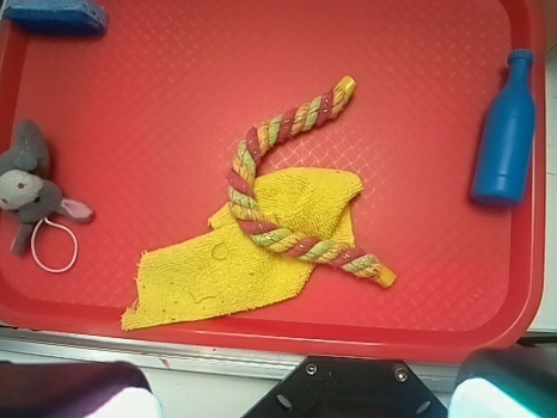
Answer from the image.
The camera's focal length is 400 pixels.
Not the pixel distance, the real one: how far is pixel column 390, row 25 from the blue sponge at column 56, row 13? (in m) Round it. about 0.25m
pixel column 379, row 382 further from lens than the blue sponge at column 56, row 13 no
Let me know the depth of the blue bottle at column 503, row 133. (in m) Round it. about 0.25m
Could you estimate how far the yellow cloth at column 228, row 270 is from the camera? (in m) Round it. about 0.27m
For this image, determine the depth of the red tray at column 408, row 167. (in m) Round it. about 0.28m
which is nearer, the grey plush mouse at column 25, row 186 or pixel column 153, row 51 the grey plush mouse at column 25, row 186
Depth to pixel column 240, row 358, please. (in m) Round it. about 0.27m
For this image, determine the depth of pixel column 556, row 269. (in m) Round it. about 0.27m
